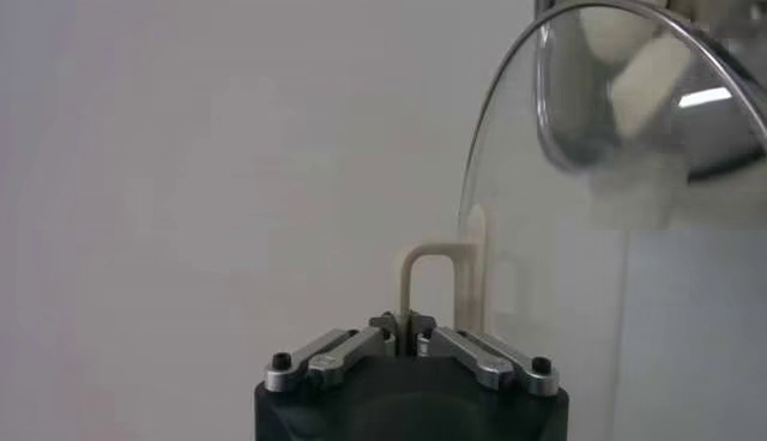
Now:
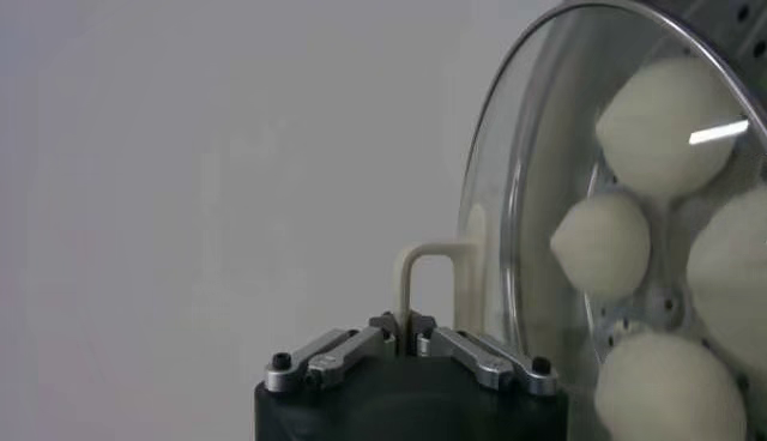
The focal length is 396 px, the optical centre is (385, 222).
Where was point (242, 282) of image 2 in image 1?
[293, 135]
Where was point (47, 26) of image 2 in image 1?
out of view
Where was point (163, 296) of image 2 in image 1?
[224, 147]
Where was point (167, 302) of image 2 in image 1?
[227, 152]
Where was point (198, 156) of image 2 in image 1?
[254, 18]
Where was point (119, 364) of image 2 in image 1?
[186, 207]
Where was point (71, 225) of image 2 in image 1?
[144, 81]
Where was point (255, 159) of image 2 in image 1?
[306, 21]
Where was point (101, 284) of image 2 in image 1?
[170, 135]
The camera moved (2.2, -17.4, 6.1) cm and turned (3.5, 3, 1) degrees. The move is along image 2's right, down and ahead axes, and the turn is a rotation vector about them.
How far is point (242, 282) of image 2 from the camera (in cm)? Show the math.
Same point in image 1: (293, 135)
Lens distortion: small
Corrected for the turn = (293, 135) rotated by (-3.5, -3, -1) degrees = (271, 161)
Parallax in y = 161 - 282 = -121 px
Pixels from centre = 161 - 222 = -61 px
Depth = (focal length * move down - pixels from centre * move ahead) / parallax = (396 * (-17.4) - (-61) * 6.1) / (-121) = (-6890.4 - (-372.1)) / (-121) = -6518.3 / (-121) = 53.9 cm
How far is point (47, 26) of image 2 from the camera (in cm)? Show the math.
Same point in image 1: out of view, so can't triangulate
Depth by eye: about 50.1 cm
